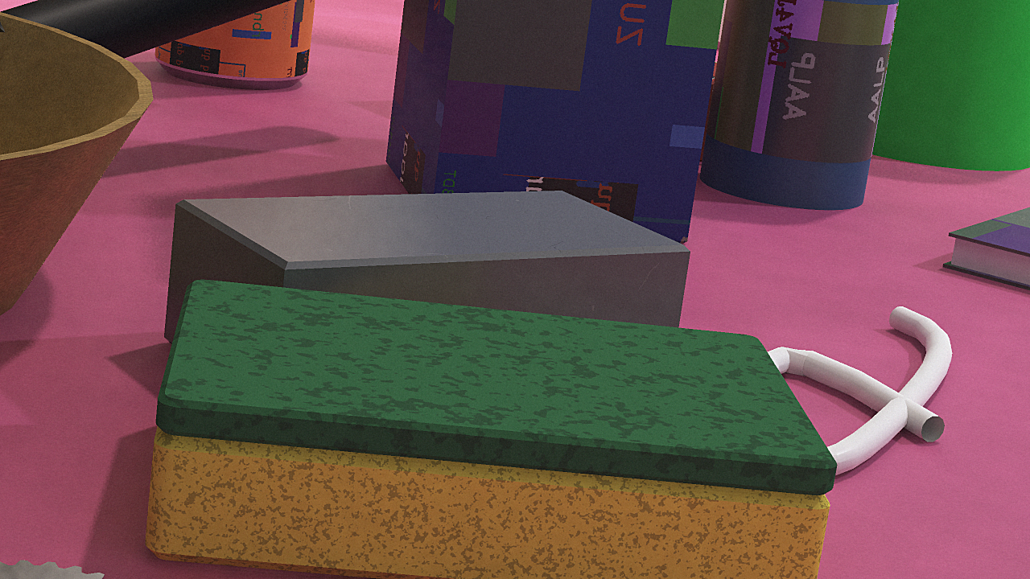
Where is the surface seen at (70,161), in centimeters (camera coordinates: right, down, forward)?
(-8.7, -2.5, 41.7)

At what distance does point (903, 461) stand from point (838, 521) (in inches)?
1.70

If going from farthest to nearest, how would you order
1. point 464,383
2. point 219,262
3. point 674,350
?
point 219,262
point 674,350
point 464,383

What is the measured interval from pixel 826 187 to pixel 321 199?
24.4 cm

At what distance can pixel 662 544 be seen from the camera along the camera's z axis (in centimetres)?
34.3

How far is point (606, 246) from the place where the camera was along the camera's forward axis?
446 millimetres

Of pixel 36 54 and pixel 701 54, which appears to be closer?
pixel 36 54

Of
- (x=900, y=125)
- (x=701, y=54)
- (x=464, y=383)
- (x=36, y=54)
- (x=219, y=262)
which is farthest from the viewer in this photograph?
(x=900, y=125)

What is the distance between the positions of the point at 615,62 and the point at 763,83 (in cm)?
9.1

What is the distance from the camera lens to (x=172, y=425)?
331 mm

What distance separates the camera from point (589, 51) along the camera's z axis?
56.8 cm

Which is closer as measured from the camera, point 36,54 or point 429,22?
point 36,54

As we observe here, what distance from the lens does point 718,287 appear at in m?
0.550

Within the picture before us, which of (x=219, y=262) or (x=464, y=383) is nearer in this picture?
(x=464, y=383)

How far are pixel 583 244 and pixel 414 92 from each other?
0.172 meters

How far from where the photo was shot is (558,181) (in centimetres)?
57.7

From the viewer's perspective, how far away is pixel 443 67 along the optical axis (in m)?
0.568

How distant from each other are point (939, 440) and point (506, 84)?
0.171 m

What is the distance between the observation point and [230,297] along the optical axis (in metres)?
0.388

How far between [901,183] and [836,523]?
33.6cm

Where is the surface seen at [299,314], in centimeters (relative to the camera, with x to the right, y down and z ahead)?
(-3.9, 0.4, 38.3)

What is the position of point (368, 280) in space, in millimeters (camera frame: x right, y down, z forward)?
(-28, -2, 412)

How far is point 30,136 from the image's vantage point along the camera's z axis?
51.5 centimetres
